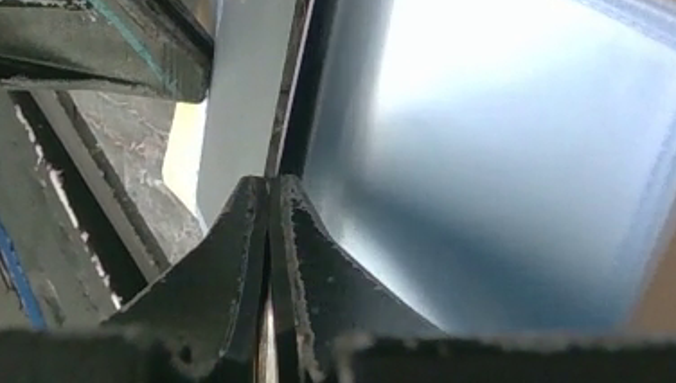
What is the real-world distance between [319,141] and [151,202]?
95mm

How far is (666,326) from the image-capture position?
0.122 metres

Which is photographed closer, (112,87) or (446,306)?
(446,306)

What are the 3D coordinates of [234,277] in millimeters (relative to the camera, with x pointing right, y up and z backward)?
(-13, -10, -94)

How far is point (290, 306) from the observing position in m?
0.085

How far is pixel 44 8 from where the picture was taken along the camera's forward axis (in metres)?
0.181

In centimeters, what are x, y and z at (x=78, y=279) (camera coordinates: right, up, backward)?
(-9.8, -3.3, -29.1)

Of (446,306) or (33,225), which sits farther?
(33,225)

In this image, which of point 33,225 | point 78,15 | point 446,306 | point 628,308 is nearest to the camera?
point 628,308

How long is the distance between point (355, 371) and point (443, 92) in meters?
0.112

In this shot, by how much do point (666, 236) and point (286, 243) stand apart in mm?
56

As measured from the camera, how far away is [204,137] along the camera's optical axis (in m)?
0.198

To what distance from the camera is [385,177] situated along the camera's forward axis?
154 millimetres

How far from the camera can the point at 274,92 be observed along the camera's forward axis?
16.9 cm

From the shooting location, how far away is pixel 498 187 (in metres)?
0.136

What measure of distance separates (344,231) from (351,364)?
0.130m

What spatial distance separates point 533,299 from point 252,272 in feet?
0.188

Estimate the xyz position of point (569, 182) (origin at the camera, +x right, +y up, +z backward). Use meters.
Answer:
(0.036, 0.002, -0.127)

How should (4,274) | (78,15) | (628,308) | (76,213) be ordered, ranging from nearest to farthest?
1. (628,308)
2. (78,15)
3. (76,213)
4. (4,274)

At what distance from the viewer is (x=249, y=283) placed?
9.3 cm

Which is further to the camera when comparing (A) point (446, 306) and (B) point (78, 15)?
(B) point (78, 15)

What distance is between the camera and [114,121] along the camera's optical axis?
0.260 m
